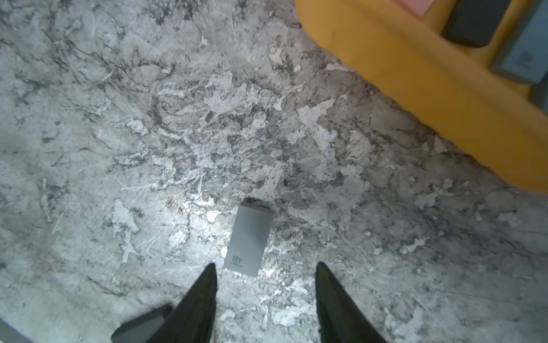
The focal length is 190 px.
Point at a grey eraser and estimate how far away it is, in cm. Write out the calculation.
Position in the image: (250, 232)
Edge pixels: (231, 234), (266, 244)
Size in the image = √((266 − 231)² + (244 − 234)²) = 36 px
True size ≈ 2.5 cm
Depth = focal length × true size ÷ size in the image = 190 × 2.5 ÷ 36 = 13.2 cm
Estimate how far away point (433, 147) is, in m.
0.135
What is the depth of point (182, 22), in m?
0.134
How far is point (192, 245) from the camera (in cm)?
14.4
